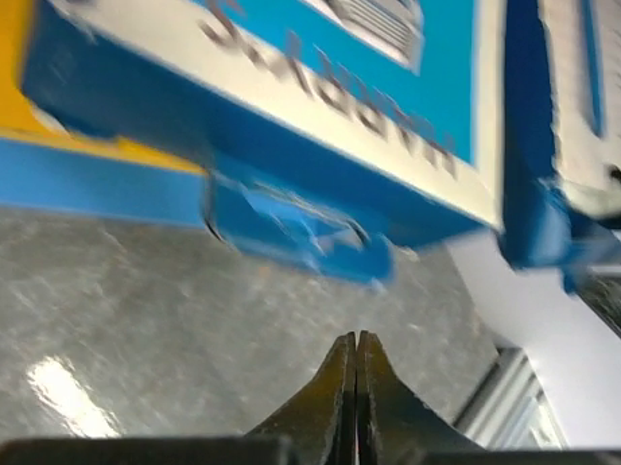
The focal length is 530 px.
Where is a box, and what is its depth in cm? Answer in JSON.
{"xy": [330, 85], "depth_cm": 11.4}
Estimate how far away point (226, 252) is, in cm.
43.5
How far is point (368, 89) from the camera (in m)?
0.122
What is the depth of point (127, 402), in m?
0.370
